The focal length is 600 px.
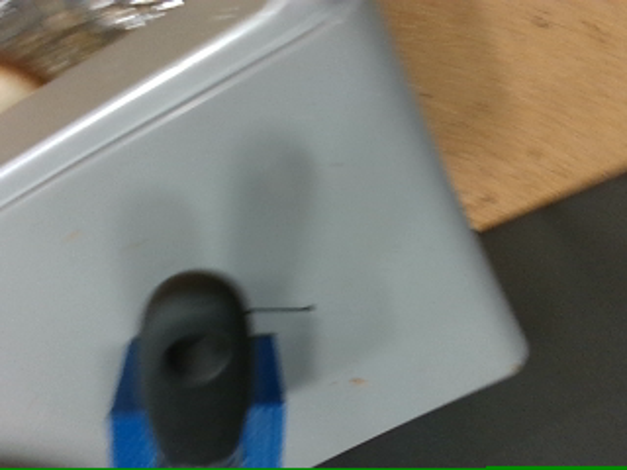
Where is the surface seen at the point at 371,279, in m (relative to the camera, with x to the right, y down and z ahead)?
(0.017, 0.016, 0.206)

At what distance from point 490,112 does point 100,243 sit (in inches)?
13.88

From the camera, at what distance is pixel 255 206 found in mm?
180

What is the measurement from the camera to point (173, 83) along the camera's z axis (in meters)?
0.155

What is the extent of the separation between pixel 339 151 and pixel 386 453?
311mm

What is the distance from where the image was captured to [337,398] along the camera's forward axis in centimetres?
24.2

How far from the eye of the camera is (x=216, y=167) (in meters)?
0.170

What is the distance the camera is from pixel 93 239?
177 mm

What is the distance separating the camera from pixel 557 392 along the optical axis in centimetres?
40.3

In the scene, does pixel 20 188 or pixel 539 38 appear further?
pixel 539 38

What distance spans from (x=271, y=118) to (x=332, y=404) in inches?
5.12

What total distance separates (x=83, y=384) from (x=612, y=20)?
1.353 feet

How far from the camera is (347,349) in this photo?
22.5 cm

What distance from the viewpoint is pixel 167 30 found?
0.518 feet

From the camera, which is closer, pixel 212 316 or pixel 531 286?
pixel 212 316

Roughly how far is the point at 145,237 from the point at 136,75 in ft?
0.160

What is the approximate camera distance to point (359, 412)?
0.251 m

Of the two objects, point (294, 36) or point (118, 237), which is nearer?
point (294, 36)

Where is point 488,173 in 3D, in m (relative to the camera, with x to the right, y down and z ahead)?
(0.136, -0.049, 0.492)

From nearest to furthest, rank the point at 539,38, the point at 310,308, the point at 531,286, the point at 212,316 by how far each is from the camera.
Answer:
1. the point at 212,316
2. the point at 310,308
3. the point at 539,38
4. the point at 531,286

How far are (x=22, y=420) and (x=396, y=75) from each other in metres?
0.175

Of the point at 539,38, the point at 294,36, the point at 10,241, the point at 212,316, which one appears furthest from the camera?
the point at 539,38

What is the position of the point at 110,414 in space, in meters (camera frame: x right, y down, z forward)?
(-0.059, 0.051, 0.169)
